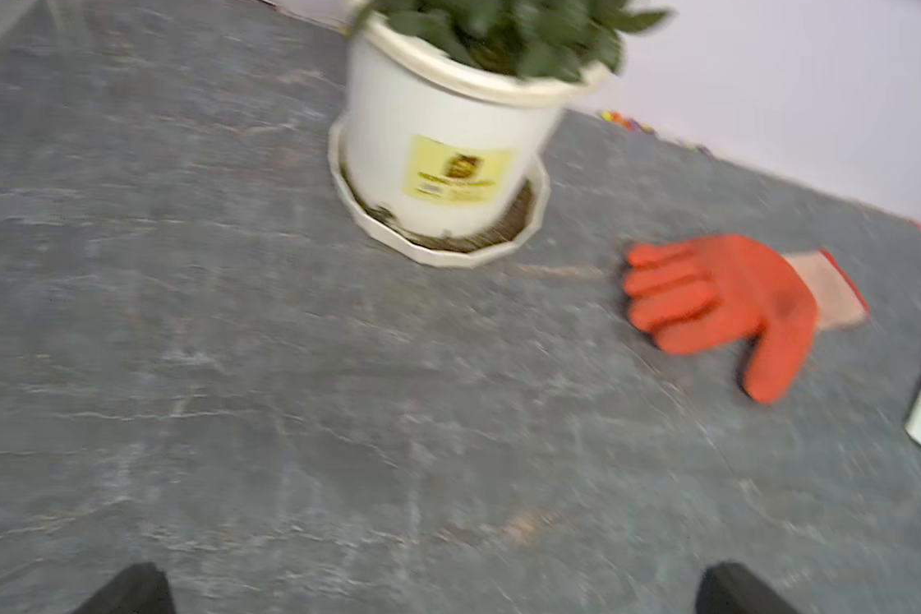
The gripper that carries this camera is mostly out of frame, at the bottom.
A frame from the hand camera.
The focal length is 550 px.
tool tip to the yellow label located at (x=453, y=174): 0.271m.
